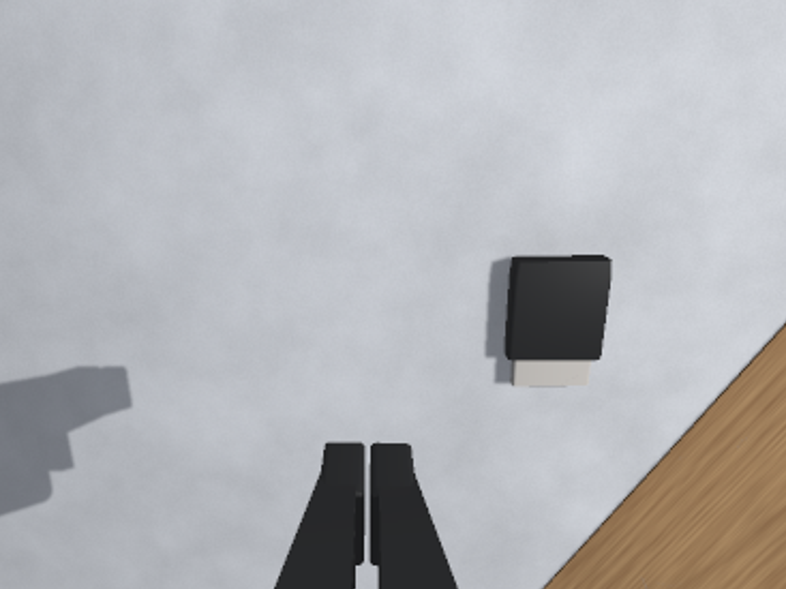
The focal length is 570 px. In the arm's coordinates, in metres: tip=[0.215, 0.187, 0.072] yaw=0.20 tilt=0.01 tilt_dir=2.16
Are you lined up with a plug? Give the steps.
Plug: at (555, 318)
Where the gripper would land: (370, 311)
Offset right in the image ~ 0.070 m
Offset up in the image ~ 0.002 m
Image right, in the arm's axes = (cos(yaw), sin(yaw)) = (cos(0.20), sin(0.20)) = (0.980, 0.199)
Image up, in the arm's axes = (-sin(yaw), cos(yaw)) = (-0.199, 0.980)
Move = offset right * image right + offset up * image up = 0.070 * (0.980, 0.199) + 0.002 * (-0.199, 0.980) = (0.068, 0.016) m
Goal = tip + move = (0.215, 0.187) + (0.068, 0.016) = (0.283, 0.203) m
Distance to move = sqrt(0.068**2 + 0.016**2) = 0.070 m
Lined up (within 0.02 m)? 0.070 >= 0.02, so no
